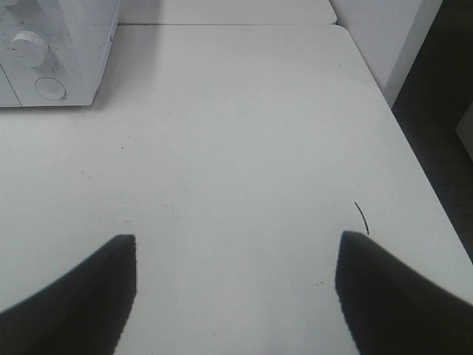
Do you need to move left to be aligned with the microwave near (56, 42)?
Yes.

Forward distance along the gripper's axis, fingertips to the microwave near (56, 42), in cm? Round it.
About 36 centimetres.

